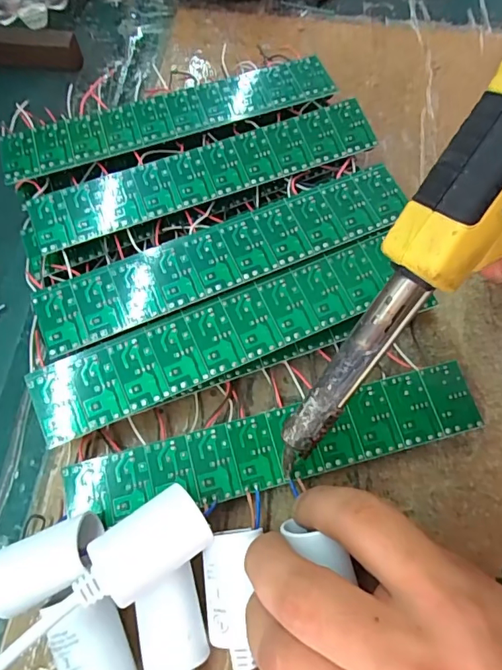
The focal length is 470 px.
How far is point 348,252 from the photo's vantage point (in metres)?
0.253

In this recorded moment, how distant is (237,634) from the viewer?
0.188 metres

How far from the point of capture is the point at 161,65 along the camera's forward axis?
1.140 ft

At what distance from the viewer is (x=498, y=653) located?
14.7 centimetres

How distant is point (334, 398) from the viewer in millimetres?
191

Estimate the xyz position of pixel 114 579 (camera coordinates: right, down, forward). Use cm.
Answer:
(-5.2, 9.3, 18.0)

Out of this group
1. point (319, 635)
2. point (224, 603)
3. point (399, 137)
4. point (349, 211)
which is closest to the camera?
point (319, 635)

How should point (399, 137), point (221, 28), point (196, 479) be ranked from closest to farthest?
point (196, 479)
point (399, 137)
point (221, 28)

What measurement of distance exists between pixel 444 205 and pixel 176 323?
0.440 ft

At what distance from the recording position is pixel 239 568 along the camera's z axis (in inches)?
7.68

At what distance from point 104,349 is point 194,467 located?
73 millimetres

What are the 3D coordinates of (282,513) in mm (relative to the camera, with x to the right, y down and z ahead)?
(15, 88, 231)

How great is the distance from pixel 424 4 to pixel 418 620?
1.387 ft

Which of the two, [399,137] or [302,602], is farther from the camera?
[399,137]

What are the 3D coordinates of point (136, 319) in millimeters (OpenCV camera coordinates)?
(-57, -8, 234)

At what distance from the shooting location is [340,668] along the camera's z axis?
0.147 m

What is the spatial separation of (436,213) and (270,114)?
0.526 ft

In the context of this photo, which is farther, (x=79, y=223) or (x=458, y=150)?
(x=79, y=223)

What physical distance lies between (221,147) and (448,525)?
238 millimetres

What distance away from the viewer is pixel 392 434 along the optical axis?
23.1 centimetres

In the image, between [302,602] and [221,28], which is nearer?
[302,602]

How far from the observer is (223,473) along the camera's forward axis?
226mm

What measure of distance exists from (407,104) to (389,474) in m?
0.253
